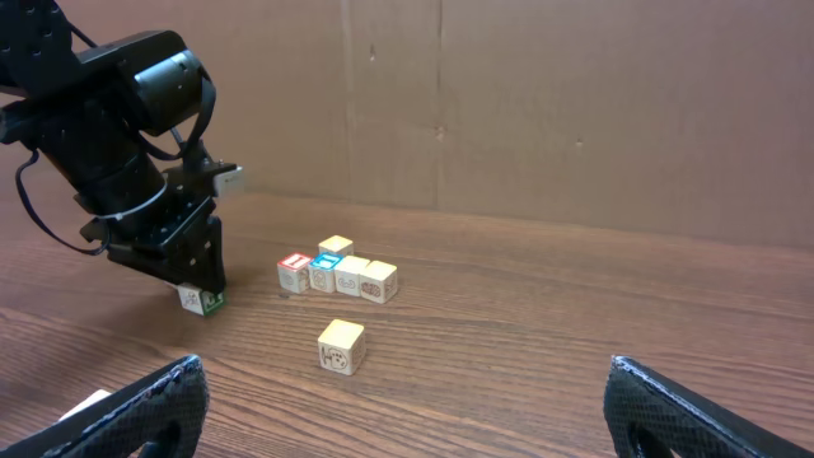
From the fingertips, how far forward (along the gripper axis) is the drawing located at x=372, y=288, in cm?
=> It's 29.3cm.
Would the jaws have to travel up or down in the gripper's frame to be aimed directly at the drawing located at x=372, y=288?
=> The gripper should go down.
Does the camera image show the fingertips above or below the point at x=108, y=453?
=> The fingertips appear above the point at x=108, y=453 in the camera image.
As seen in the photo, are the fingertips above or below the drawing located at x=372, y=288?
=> In the photo, the fingertips are below the drawing located at x=372, y=288.
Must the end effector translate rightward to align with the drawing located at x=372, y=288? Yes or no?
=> No
